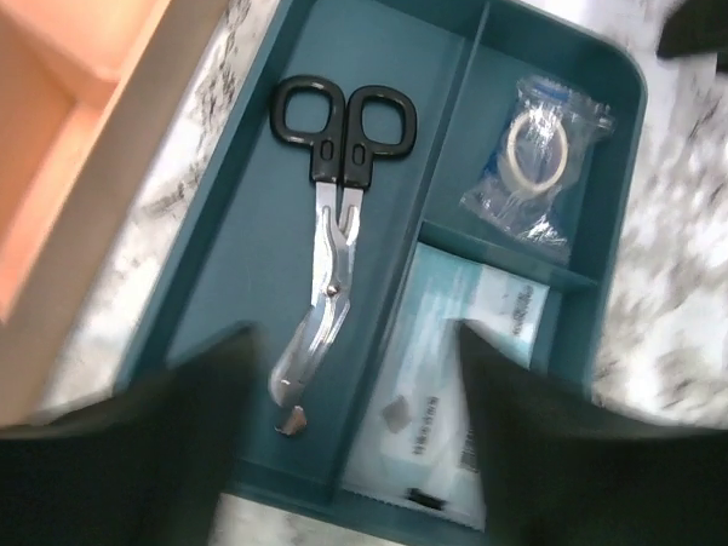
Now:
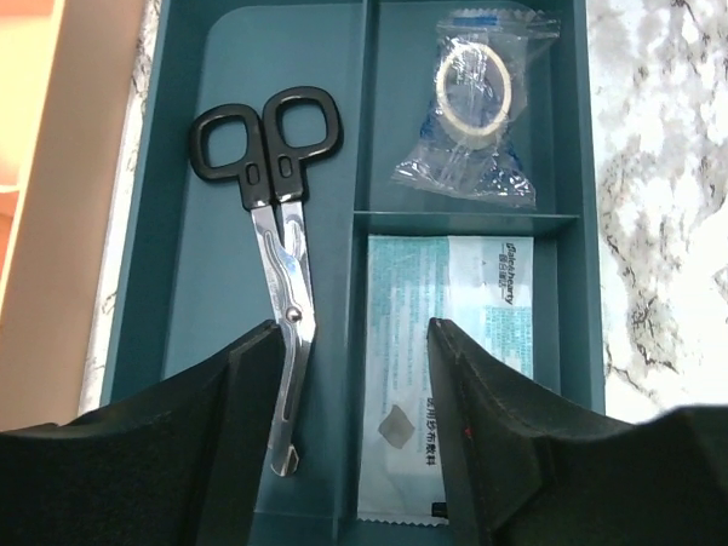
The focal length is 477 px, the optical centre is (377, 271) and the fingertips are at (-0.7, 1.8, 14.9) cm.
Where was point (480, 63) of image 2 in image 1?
[548, 130]
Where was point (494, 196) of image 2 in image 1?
[536, 245]
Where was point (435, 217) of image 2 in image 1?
[477, 243]
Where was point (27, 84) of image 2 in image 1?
out of view
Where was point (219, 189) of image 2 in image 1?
[290, 152]
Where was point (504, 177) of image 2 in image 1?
[546, 231]
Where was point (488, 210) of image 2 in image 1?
[524, 253]
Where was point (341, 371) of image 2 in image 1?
[361, 352]
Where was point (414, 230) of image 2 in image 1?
[457, 249]
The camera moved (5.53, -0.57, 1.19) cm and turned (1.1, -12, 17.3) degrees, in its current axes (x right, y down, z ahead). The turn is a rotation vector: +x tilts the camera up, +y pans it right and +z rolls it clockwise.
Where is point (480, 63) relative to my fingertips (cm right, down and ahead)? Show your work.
Same point in image 1: (548, 130)
Lens distortion: small
With the camera's turn undone = (548, 130) rotated by (-1.1, 12, -17.3) degrees = (613, 63)
Parallax in x = 613 - 480 = 133 px
Pixels from centre = 613 - 377 = 236 px
Depth = (focal length * move right - pixels from centre * move ahead) / parallax = (477 * 5.53 - 236 * 1.19) / 133 = (2637.81 - 280.84) / 133 = 2356.97 / 133 = 17.7 cm
Right of the camera = (x - centre x) * depth / focal length = (480 - 377) * 17.7 / 477 = 3.8 cm
Down from the camera = (y - centre y) * depth / focal length = (63 - 271) * 17.7 / 477 = -7.7 cm
From the fingertips = (right, down, depth) - fingertips = (3.8, -7.7, 17.7) - (-0.7, 1.8, 14.9) = (4.5, -9.5, 2.8) cm
Between the fingers? no
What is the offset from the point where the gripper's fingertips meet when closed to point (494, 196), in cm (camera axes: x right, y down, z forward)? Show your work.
Same point in image 1: (536, 245)
Lens distortion: small
With the camera's turn undone = (536, 245) rotated by (-1.1, 12, -17.3) degrees = (639, 186)
Parallax in x = 639 - 494 = 145 px
Pixels from centre = 639 - 377 = 262 px
Depth = (focal length * move right - pixels from centre * move ahead) / parallax = (477 * 5.53 - 262 * 1.19) / 145 = (2637.81 - 311.78) / 145 = 2326.03 / 145 = 16.0 cm
Right of the camera = (x - centre x) * depth / focal length = (494 - 377) * 16.0 / 477 = 3.9 cm
Down from the camera = (y - centre y) * depth / focal length = (196 - 271) * 16.0 / 477 = -2.5 cm
From the fingertips = (right, down, depth) - fingertips = (3.9, -2.5, 16.0) - (-0.7, 1.8, 14.9) = (4.6, -4.3, 1.1) cm
Between the fingers? no
